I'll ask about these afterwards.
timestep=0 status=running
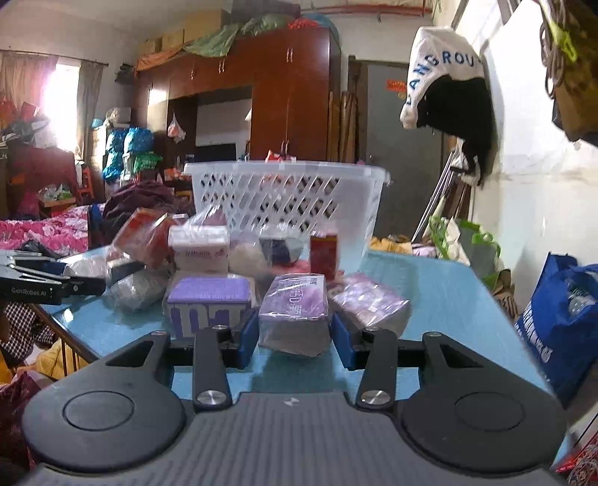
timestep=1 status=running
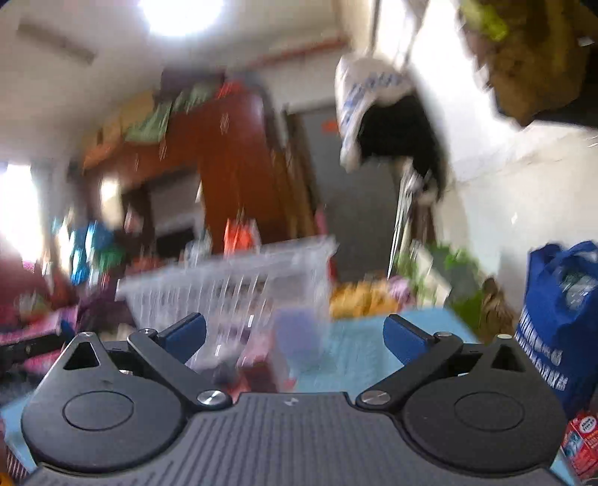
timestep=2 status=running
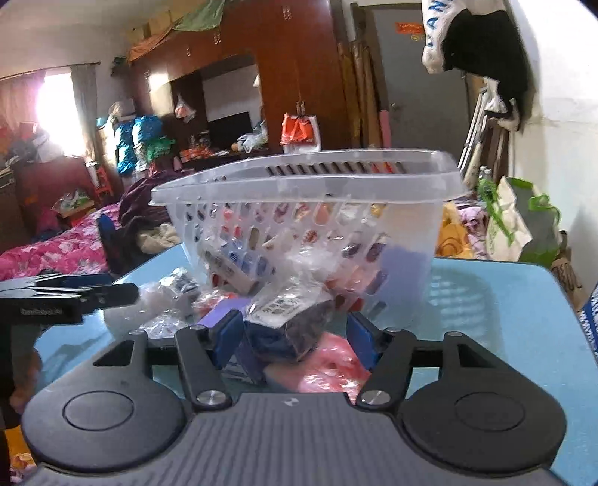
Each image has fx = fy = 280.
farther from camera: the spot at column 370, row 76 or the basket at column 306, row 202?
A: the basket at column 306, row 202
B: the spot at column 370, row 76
B: the spot at column 370, row 76
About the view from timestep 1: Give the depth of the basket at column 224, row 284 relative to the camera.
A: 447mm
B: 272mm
B: 272mm
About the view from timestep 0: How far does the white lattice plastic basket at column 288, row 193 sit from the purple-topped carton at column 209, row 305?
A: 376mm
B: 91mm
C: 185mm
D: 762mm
C: 185mm
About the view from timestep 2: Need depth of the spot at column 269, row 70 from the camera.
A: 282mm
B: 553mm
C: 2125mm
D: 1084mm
C: 2125mm
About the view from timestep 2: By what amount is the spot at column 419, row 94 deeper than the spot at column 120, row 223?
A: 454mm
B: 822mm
B: 822mm
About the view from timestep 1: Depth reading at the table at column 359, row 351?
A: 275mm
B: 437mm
A: 275mm
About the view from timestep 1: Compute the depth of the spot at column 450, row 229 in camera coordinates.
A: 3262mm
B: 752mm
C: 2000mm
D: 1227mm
D: 1227mm
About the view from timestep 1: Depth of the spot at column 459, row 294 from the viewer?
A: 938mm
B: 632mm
B: 632mm
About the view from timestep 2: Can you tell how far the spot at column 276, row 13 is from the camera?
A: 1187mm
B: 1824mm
B: 1824mm
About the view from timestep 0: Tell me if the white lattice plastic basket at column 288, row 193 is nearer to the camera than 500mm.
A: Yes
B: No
A: Yes
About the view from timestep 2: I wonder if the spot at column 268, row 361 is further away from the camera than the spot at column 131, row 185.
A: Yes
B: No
B: No
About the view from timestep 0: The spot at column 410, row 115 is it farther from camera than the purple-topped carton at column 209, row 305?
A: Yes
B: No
A: Yes
